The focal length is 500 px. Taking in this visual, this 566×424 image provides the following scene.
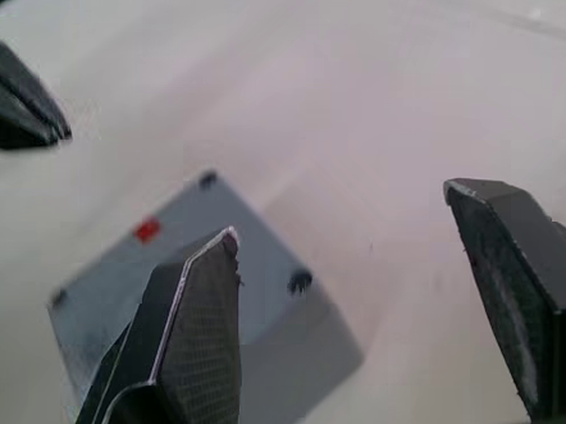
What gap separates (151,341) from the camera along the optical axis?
68 mm

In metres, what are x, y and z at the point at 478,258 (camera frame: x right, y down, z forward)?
(0.034, 0.008, 0.086)

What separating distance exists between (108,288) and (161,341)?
0.327 ft

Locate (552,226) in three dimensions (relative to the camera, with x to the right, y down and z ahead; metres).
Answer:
(0.039, 0.002, 0.070)

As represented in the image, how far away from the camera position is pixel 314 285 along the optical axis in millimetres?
153

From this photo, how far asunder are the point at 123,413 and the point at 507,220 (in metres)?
0.058

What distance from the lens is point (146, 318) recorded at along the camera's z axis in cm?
7.1

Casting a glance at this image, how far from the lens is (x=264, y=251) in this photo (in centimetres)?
15.1

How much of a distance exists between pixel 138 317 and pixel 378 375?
107 mm

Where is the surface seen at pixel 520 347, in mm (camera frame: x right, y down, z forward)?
(34, 19, 69)

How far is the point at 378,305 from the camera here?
17.2 centimetres

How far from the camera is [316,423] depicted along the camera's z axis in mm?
155

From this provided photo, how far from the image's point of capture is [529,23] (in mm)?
253

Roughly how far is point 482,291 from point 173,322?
0.053 m

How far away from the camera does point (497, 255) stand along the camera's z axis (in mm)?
73

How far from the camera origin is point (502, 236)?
0.232 ft
